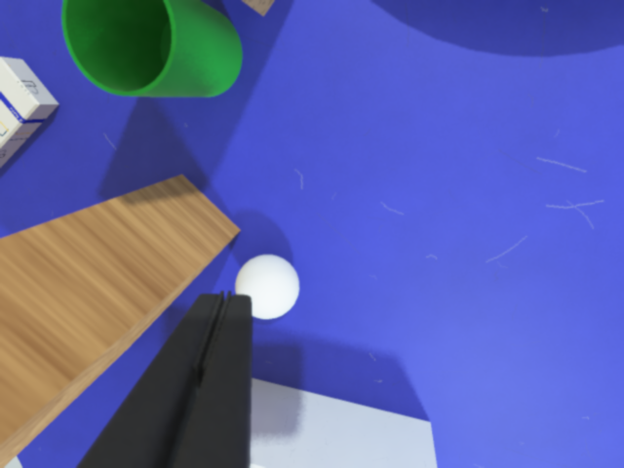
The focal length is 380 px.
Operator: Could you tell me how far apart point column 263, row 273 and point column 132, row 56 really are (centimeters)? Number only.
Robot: 9
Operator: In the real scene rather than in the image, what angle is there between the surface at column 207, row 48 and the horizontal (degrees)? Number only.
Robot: 90
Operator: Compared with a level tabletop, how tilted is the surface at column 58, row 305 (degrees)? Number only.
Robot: 90
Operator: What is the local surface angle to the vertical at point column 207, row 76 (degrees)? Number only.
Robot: 1
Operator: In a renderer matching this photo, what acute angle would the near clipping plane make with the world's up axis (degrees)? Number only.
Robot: 69
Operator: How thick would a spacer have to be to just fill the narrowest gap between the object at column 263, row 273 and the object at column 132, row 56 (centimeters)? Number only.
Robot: 6
